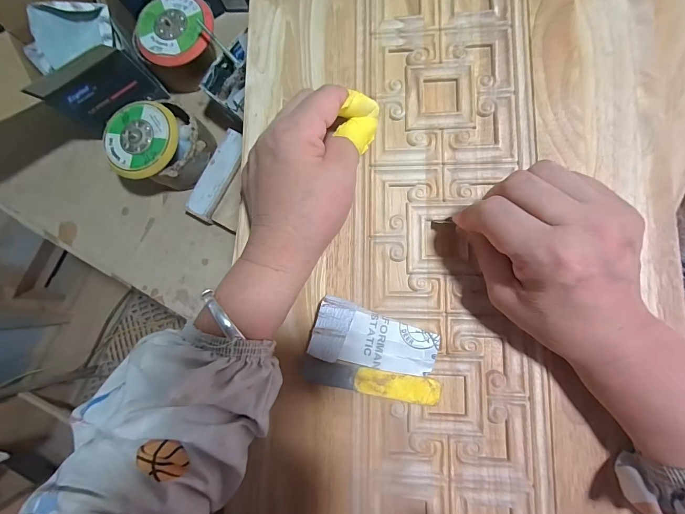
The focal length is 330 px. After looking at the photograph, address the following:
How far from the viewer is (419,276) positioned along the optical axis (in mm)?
254

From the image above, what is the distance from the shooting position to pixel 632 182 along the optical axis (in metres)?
0.243

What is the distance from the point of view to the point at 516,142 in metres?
0.257

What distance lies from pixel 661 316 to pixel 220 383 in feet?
0.975

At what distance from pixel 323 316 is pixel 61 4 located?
0.543 metres

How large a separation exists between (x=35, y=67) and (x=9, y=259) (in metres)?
0.875

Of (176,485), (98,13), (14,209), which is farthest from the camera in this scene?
(14,209)

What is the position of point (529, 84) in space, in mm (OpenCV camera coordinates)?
(147, -135, 260)

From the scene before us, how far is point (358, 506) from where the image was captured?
242mm

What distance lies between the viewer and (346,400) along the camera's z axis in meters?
0.249

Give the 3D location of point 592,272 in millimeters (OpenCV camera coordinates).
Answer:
(129, 8, 172)

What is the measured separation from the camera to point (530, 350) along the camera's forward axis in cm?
24.0

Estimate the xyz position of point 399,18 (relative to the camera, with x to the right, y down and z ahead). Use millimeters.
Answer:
(48, -200, 280)

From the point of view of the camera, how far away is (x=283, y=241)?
207 mm

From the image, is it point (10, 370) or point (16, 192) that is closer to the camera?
point (16, 192)

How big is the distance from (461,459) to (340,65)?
1.048 ft

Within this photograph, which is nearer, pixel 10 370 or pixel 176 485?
pixel 176 485

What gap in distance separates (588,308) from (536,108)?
0.163 meters

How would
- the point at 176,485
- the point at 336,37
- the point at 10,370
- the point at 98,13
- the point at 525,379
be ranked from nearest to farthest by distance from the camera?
1. the point at 176,485
2. the point at 525,379
3. the point at 336,37
4. the point at 98,13
5. the point at 10,370

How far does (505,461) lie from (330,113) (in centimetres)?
26.8

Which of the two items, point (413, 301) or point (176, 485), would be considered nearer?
point (176, 485)

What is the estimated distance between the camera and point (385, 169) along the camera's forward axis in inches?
10.53

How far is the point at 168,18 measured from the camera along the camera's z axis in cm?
48.3
